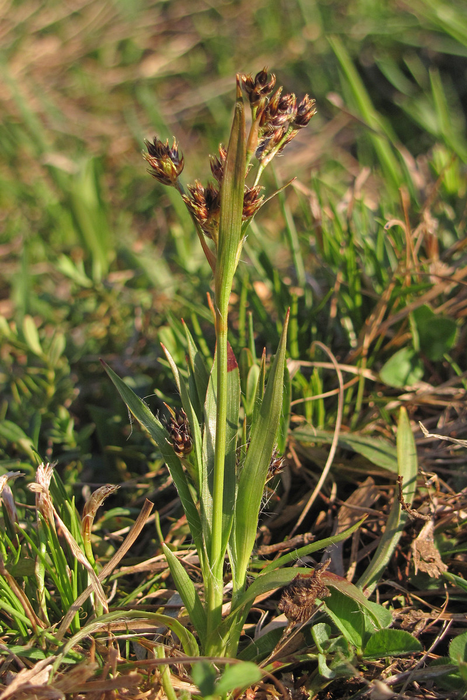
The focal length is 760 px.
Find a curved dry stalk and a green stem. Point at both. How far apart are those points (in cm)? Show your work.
Curved dry stalk: at (334, 438), depth ≈ 19.2 cm
Green stem: at (218, 472), depth ≈ 14.3 cm
Gap in the image plane ≈ 2.8 cm
Depth gap = 19.2 − 14.3 = 4.9 cm
Straight-line distance = √(gap in the image plane² + depth gap²) = √(2.8² + 4.9²) = 5.6 cm
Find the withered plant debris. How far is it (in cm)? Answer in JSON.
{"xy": [304, 594], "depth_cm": 14.5}
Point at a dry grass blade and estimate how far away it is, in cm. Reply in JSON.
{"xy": [107, 566], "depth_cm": 16.2}
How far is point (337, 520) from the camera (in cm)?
18.6
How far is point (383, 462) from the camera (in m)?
0.188
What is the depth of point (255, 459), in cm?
15.4
